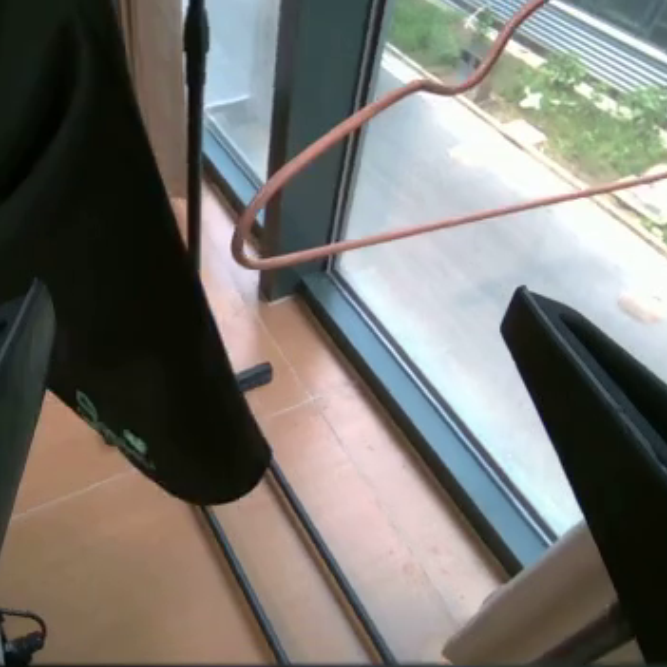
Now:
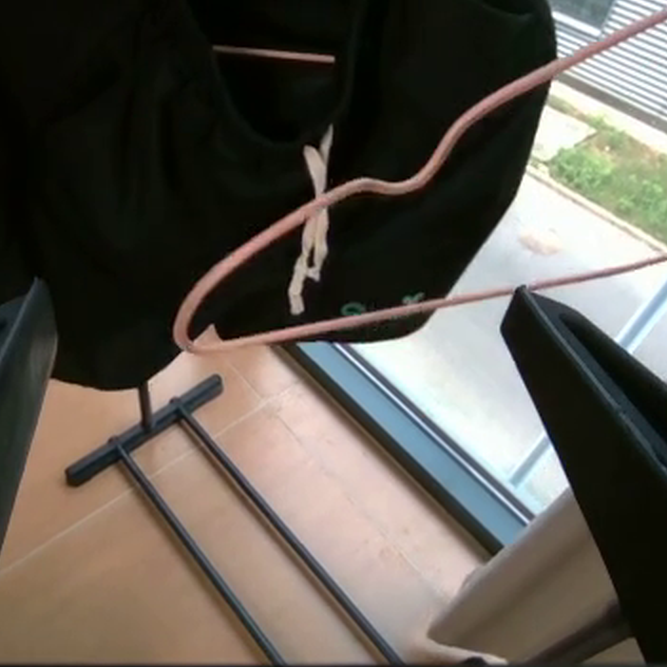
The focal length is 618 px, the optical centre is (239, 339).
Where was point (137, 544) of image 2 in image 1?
[162, 510]
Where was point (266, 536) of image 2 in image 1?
[290, 527]
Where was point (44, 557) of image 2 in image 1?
[72, 505]
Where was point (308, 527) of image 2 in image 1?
[333, 526]
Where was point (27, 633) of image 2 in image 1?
[42, 572]
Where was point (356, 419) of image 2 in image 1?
[401, 429]
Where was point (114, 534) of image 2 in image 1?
[142, 497]
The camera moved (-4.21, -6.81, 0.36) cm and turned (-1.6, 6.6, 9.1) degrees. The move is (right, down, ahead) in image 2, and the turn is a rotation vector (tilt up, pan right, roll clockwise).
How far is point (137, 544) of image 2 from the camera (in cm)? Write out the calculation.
Match in image 1: (162, 510)
Lens distortion: small
With the camera's turn undone = (162, 510) rotated by (1.6, -6.6, -9.1) degrees = (117, 510)
Parallax in y = 510 - 544 = -34 px
Pixels from centre = 510 - 339 = 171 px
Depth = (focal length × move down - pixels from centre × move ahead) / parallax = (618 × (-6.81) - 171 × 0.36) / (-34) = (-4208.58 - 61.56) / (-34) = -4270.14 / (-34) = 125.6 cm
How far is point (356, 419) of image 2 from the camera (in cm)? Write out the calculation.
Match in image 1: (401, 429)
Lens distortion: small
With the camera's turn undone = (401, 429) rotated by (1.6, -6.6, -9.1) degrees = (337, 389)
Parallax in y = 389 - 419 = -30 px
Pixels from centre = 389 - 339 = 50 px
Depth = (focal length × move down - pixels from centre × move ahead) / parallax = (618 × (-6.81) - 50 × 0.36) / (-30) = (-4208.58 - 18) / (-30) = -4226.58 / (-30) = 140.9 cm
